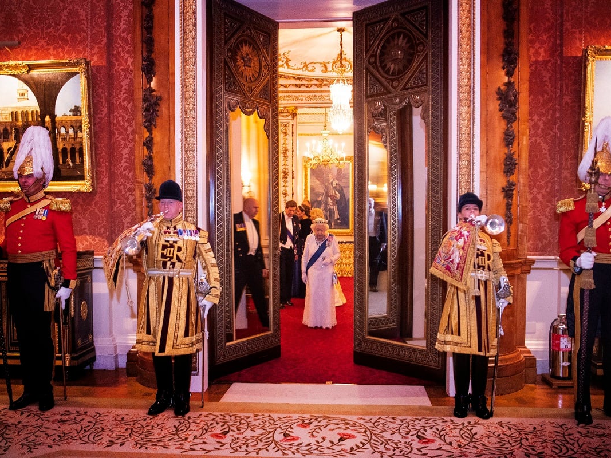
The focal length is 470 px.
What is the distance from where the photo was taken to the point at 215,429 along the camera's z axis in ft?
11.8

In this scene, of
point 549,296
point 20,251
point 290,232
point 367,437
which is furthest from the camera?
point 290,232

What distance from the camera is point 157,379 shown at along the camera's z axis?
3.99m

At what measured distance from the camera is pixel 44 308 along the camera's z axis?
4065mm

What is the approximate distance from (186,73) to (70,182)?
6.09 ft

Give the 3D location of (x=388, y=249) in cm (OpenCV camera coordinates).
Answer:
(91, 22, 509)

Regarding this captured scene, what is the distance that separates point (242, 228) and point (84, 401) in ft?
7.21

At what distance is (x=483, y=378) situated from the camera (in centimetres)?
374

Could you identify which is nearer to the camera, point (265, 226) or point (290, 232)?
point (265, 226)

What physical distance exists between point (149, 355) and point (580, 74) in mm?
5120

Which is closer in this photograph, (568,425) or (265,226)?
(568,425)

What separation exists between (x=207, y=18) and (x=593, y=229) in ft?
12.8

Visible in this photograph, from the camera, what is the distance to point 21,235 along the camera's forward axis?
4.03 meters

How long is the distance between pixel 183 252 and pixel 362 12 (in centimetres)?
331

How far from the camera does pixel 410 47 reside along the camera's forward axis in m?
4.75

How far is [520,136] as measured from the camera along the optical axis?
4320mm

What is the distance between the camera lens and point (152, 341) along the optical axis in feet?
12.4

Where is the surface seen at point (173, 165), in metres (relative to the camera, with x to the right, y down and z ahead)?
(-1.24, -0.59, 4.44)

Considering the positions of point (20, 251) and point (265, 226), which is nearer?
point (20, 251)

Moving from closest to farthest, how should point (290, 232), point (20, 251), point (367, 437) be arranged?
point (367, 437)
point (20, 251)
point (290, 232)

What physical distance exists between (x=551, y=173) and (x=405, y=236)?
5.26 ft

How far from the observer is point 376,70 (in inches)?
200

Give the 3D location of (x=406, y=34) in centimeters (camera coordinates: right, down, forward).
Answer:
(104, -199, 478)
